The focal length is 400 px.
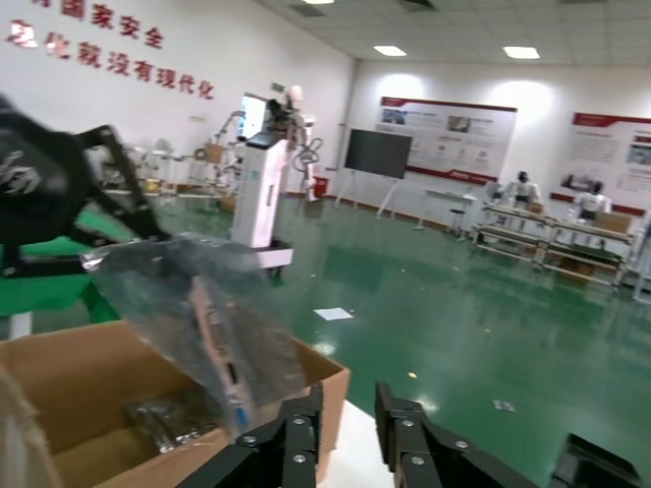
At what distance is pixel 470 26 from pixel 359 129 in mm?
2337

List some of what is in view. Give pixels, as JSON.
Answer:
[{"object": "bag", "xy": [193, 304]}]

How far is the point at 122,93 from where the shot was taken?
5289mm

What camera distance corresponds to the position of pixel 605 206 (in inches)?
202.80

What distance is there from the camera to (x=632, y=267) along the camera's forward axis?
16.411ft

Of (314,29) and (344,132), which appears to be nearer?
(314,29)

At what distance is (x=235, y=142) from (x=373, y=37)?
9.279ft

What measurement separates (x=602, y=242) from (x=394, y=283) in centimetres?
317.3

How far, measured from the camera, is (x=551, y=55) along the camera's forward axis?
18.356 ft

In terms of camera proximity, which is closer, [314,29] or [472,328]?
[472,328]

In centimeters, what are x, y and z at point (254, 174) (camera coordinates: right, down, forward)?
(-57.5, -57.2, 315.4)

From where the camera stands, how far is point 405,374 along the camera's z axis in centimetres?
224.5

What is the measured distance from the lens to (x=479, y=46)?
19.117ft

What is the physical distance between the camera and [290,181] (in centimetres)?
697.6

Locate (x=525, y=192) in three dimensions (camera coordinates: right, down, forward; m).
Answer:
(2.824, -0.773, 5.665)

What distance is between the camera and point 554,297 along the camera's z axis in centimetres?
437.6

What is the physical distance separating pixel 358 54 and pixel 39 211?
7815mm
